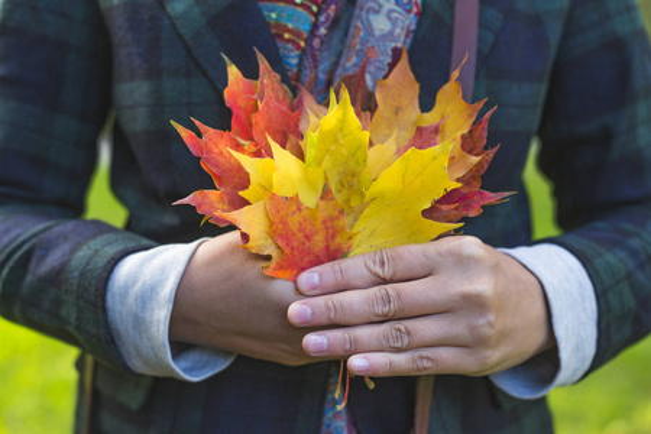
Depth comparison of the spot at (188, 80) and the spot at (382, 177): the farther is the spot at (188, 80).
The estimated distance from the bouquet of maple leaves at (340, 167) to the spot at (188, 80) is 17.6 centimetres.
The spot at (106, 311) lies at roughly 69.2 centimetres from the camera.
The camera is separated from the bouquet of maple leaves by 60.0 centimetres.
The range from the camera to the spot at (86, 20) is 76.3 centimetres.
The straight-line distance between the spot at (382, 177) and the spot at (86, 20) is 30.3 centimetres.
